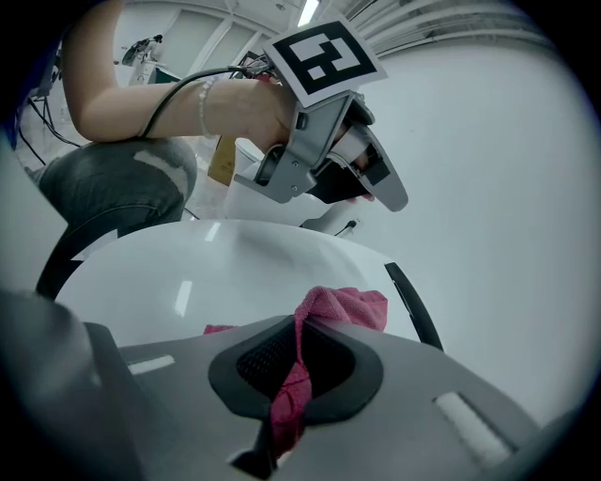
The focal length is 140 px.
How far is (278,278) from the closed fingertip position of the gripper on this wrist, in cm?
5.2

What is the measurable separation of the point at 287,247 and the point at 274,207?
57.5 cm

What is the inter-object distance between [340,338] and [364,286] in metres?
0.175

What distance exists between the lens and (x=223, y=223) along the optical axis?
0.512 feet

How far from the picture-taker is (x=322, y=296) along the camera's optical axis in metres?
0.103

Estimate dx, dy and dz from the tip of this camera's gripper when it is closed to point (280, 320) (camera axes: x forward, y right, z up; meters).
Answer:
(-0.015, -0.007, -0.003)

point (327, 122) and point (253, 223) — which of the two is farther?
point (253, 223)

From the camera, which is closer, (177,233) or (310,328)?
(310,328)

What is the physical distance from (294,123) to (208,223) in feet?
0.437

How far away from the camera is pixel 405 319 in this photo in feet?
0.665

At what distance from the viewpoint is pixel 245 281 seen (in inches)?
5.21

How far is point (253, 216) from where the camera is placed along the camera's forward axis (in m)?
0.753

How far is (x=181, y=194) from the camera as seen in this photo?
0.584 ft

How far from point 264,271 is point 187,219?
0.718m

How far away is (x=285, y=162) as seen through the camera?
111mm

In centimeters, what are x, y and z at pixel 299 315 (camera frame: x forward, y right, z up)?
(9.8, -0.1, -5.4)

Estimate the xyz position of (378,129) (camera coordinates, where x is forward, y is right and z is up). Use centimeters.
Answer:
(74.9, 54.2, 77.8)

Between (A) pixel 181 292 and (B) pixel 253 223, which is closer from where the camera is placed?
(A) pixel 181 292

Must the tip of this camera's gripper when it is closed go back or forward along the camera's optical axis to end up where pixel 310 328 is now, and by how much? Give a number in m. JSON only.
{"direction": "back", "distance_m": 0.021}

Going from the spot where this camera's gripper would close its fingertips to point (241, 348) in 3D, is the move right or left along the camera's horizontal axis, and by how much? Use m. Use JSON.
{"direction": "left", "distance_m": 0.021}

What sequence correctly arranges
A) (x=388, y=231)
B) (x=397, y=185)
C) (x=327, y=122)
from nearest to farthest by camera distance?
(x=327, y=122)
(x=397, y=185)
(x=388, y=231)

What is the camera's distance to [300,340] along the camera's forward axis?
0.093 m

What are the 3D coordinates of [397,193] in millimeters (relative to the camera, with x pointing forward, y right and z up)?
(121, 97, 48)

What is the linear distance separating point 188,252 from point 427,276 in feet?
1.976

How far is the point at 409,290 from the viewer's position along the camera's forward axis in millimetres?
248

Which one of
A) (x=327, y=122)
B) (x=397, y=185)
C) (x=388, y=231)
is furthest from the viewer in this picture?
(x=388, y=231)

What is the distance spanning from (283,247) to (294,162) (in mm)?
109
